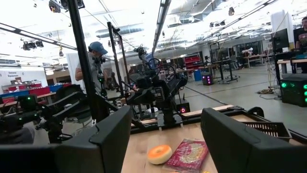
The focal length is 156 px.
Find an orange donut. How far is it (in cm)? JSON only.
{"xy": [159, 154], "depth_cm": 49.5}
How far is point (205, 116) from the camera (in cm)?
9.6
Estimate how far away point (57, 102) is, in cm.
83.8
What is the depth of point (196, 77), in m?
6.110
